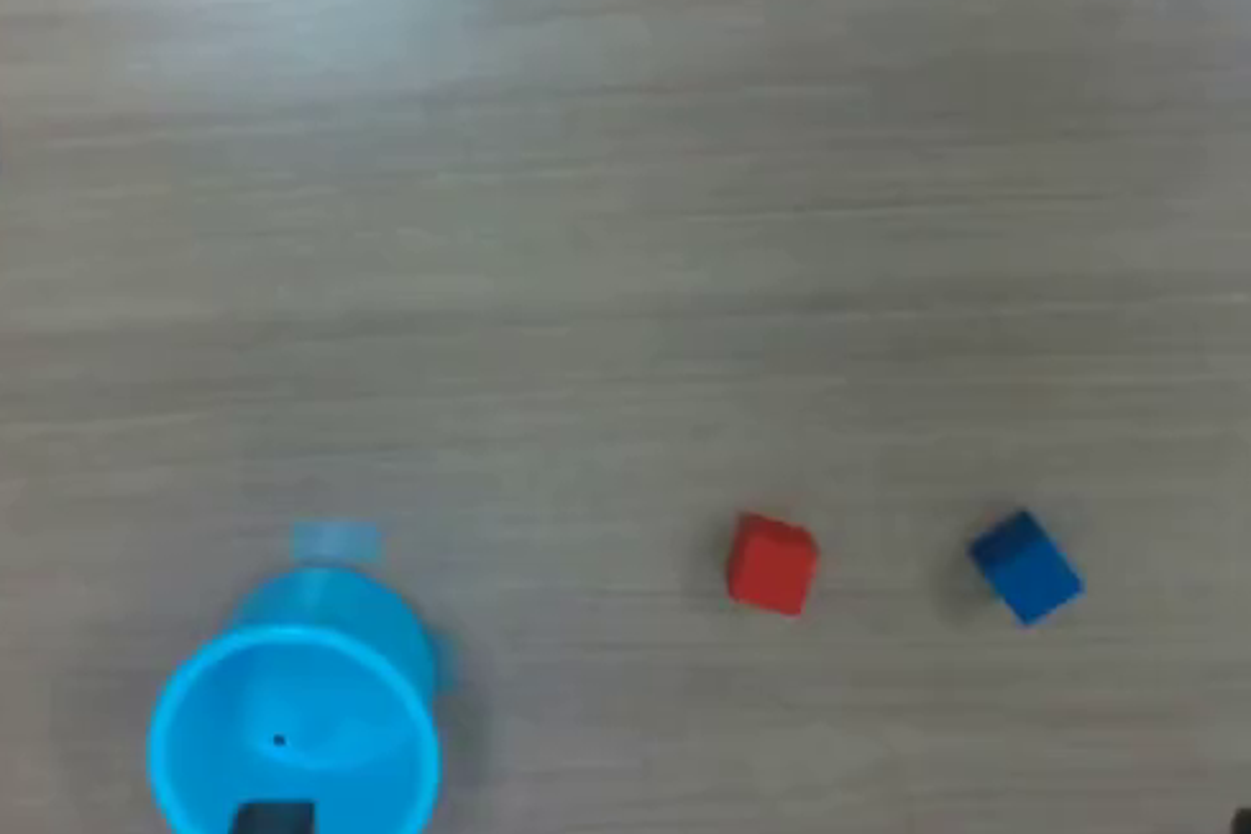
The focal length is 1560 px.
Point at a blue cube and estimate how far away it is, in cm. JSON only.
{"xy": [1024, 566], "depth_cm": 54.5}
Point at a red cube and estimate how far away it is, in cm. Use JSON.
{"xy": [768, 566], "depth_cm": 55.3}
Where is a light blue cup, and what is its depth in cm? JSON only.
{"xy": [303, 702], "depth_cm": 60.0}
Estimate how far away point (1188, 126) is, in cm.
53.3
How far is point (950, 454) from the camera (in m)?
0.565
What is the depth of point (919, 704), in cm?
58.7
